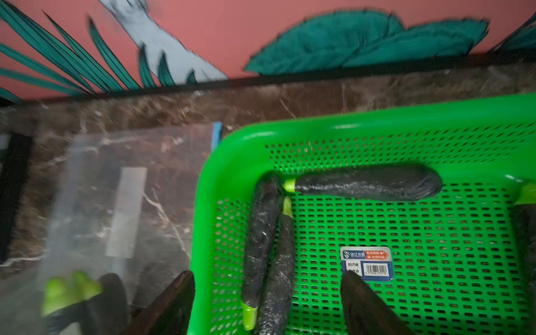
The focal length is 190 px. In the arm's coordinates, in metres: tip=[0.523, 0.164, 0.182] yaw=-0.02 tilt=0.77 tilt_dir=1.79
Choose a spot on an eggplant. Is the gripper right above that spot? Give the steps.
Eggplant: at (382, 183)
Going straight down, the gripper lands at: (291, 251)
Error right in the image ≈ 0.103 m
Error up in the image ≈ 0.069 m
Image right, in the arm's axes = (cos(yaw), sin(yaw)) = (cos(-0.02), sin(-0.02)) = (1.000, -0.020)
Image up, in the arm's axes = (-sin(yaw), cos(yaw)) = (0.020, 1.000)
Move = error right × image right + error up × image up = 0.103 × (1.000, -0.020) + 0.069 × (0.020, 1.000) = (0.104, 0.067) m
Target = tip + move = (0.523, 0.164) + (0.104, 0.067) = (0.627, 0.231) m
Length of the move = √(0.104² + 0.067²) = 0.124 m
Lined up (within 0.02 m)? 0.124 ≥ 0.02, so no
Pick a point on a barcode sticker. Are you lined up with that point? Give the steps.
Barcode sticker: at (369, 261)
Going straight down, the gripper lands at: (291, 251)
Error right in the image ≈ 0.089 m
Error up in the image ≈ -0.009 m
Image right, in the arm's axes = (cos(yaw), sin(yaw)) = (cos(-0.02), sin(-0.02)) = (1.000, -0.020)
Image up, in the arm's axes = (-sin(yaw), cos(yaw)) = (0.020, 1.000)
Move = error right × image right + error up × image up = 0.089 × (1.000, -0.020) + (-0.009) × (0.020, 1.000) = (0.089, -0.011) m
Target = tip + move = (0.523, 0.164) + (0.089, -0.011) = (0.612, 0.153) m
Length of the move = √(0.089² + (-0.011)²) = 0.090 m
Lined up (within 0.02 m)? 0.090 ≥ 0.02, so no
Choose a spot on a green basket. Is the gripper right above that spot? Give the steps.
Green basket: at (455, 290)
Going straight down, the gripper lands at: (291, 251)
Error right in the image ≈ 0.171 m
Error up in the image ≈ -0.034 m
Image right, in the arm's axes = (cos(yaw), sin(yaw)) = (cos(-0.02), sin(-0.02)) = (1.000, -0.020)
Image up, in the arm's axes = (-sin(yaw), cos(yaw)) = (0.020, 1.000)
Move = error right × image right + error up × image up = 0.171 × (1.000, -0.020) + (-0.034) × (0.020, 1.000) = (0.170, -0.037) m
Target = tip + move = (0.523, 0.164) + (0.170, -0.037) = (0.693, 0.127) m
Length of the move = √(0.170² + (-0.037)²) = 0.174 m
Lined up (within 0.02 m)? 0.174 ≥ 0.02, so no
